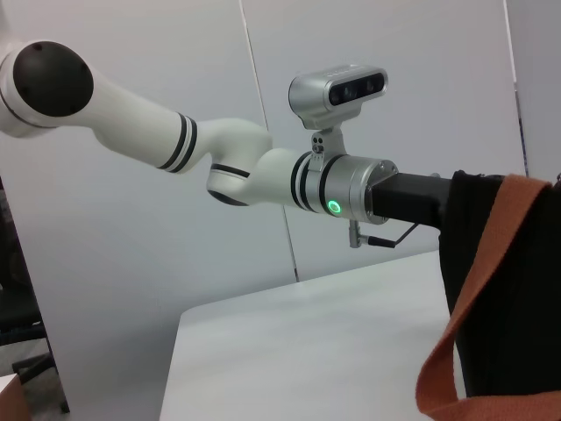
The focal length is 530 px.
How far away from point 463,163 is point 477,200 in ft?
1.884

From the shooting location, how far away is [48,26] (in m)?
0.730

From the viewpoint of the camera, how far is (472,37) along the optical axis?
0.819 m

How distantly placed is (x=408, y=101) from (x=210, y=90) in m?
0.302

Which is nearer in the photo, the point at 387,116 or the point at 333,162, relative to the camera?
the point at 333,162

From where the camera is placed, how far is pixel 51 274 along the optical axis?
31.16 inches

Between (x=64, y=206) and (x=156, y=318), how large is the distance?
21.7 centimetres

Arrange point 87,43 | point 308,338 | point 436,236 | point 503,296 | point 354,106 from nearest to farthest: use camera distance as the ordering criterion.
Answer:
point 503,296 → point 354,106 → point 308,338 → point 87,43 → point 436,236

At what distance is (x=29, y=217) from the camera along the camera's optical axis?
0.773 metres

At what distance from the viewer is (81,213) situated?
30.82 inches

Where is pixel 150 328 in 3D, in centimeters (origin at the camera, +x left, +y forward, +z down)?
(21.1, 82.7, 18.1)

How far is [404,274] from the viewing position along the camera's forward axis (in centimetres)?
77.2

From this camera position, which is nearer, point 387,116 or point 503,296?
point 503,296

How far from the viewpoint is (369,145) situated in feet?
2.712

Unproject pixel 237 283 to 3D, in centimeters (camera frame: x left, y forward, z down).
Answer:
(7.6, 83.5, 11.3)

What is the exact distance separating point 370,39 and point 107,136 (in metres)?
0.472

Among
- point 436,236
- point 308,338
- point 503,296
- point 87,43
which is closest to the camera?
point 503,296

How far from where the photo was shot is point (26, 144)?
756 millimetres

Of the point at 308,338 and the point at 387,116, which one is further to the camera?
the point at 387,116

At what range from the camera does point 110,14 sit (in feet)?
2.423

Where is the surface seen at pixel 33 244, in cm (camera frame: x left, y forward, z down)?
(36.8, 78.0, 4.7)

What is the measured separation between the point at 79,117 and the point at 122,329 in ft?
1.521

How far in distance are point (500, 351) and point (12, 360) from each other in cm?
248.0
